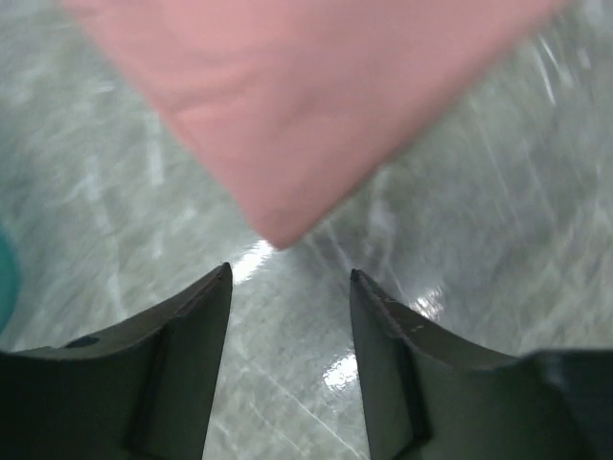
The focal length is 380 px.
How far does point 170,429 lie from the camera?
86 mm

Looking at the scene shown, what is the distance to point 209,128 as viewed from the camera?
21.2 cm

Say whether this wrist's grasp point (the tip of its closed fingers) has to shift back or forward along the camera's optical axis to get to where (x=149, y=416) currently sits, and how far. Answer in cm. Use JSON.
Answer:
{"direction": "back", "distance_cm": 7.5}

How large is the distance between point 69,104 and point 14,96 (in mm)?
40

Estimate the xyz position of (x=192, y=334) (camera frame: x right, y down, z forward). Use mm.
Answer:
(-30, 28, 101)

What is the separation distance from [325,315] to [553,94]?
160 mm

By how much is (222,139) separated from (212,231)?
0.05 m

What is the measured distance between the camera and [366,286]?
12.2 cm

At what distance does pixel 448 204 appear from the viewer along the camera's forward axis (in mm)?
192

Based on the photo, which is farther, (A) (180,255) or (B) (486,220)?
(A) (180,255)

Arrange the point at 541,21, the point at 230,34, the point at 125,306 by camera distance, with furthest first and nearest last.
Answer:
the point at 125,306 → the point at 230,34 → the point at 541,21

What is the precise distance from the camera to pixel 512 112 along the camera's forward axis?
0.18m

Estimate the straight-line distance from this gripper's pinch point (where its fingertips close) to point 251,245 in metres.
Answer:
0.07

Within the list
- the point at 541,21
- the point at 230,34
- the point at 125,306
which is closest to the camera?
the point at 541,21

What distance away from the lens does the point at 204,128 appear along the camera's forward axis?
0.698 feet

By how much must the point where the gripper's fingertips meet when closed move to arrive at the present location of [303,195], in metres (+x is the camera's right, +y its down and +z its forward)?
(0.005, -0.038, 0.056)

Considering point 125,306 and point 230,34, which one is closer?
point 230,34

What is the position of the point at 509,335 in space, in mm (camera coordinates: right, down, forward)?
(106, 54, 193)

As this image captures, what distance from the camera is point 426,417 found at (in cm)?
5.9

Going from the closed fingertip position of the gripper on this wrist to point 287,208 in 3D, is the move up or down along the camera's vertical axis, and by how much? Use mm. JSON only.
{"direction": "up", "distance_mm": 31}

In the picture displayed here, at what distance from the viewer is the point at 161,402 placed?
8.1 centimetres

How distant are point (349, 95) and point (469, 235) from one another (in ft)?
0.32

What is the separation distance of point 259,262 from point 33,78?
183mm

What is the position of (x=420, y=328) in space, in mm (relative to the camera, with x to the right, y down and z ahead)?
(27, 22, 88)

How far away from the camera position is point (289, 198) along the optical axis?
20.7cm

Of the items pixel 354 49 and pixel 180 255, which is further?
pixel 180 255

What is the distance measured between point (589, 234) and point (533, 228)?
0.03 m
